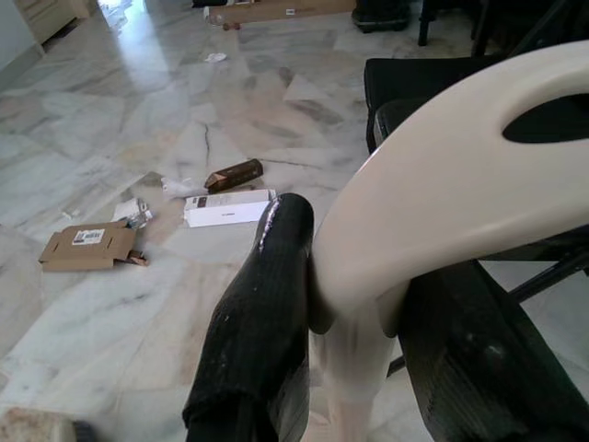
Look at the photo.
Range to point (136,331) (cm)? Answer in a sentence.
Point (136,331) has a depth from the camera of 90.5cm.
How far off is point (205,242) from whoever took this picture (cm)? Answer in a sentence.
The distance from the camera to point (205,242) is 107.9cm.
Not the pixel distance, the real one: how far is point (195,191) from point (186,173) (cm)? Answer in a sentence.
The real-world distance between point (195,191) and point (186,173) is approximately 14.4cm.
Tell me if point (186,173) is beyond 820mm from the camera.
Yep
